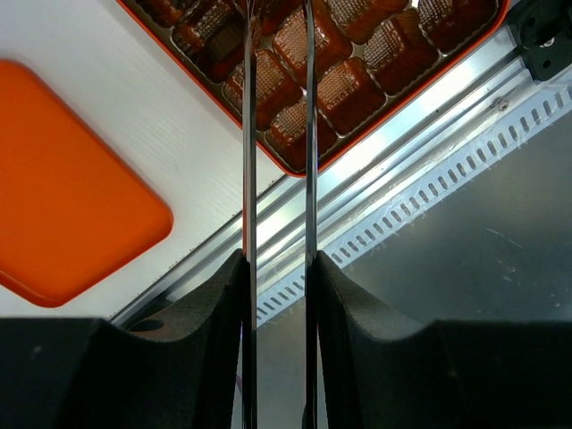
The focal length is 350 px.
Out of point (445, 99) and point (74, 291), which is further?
point (74, 291)

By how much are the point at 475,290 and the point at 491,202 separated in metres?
0.129

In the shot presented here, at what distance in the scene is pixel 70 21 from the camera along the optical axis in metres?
0.244

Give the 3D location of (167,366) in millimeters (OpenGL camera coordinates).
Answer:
(-17, -21, -48)

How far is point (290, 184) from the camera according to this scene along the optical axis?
33.2 cm

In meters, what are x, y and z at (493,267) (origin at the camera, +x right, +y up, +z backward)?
(0.248, -0.061, -0.417)

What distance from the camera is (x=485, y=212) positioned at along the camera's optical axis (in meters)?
0.373

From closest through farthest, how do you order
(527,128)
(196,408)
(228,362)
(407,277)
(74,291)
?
(196,408), (228,362), (527,128), (74,291), (407,277)

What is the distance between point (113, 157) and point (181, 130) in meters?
0.063

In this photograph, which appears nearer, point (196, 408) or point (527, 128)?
point (196, 408)

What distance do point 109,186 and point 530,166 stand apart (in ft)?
1.328

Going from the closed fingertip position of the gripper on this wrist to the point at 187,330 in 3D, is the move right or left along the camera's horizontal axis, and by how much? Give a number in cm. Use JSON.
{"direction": "left", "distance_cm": 1.7}

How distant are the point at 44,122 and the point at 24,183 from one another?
6.2 cm

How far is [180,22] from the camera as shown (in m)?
0.226

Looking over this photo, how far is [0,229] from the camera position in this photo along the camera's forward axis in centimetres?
32.1

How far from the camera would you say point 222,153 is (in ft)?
1.011

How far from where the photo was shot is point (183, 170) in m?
0.312

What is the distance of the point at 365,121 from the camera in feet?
0.843

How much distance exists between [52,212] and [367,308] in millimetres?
330

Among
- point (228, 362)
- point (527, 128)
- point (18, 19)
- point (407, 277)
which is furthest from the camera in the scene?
point (407, 277)

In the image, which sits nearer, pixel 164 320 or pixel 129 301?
pixel 164 320

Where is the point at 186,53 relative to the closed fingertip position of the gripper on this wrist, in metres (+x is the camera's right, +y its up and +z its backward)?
(-0.061, 0.122, -0.073)

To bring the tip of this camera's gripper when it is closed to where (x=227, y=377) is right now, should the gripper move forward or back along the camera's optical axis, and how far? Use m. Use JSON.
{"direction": "back", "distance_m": 0.063}

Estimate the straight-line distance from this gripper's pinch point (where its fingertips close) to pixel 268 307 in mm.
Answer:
279

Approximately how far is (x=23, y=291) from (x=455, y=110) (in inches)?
17.97

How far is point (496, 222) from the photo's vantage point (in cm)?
38.3

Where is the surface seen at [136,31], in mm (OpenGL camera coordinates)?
(-109, 134, -251)
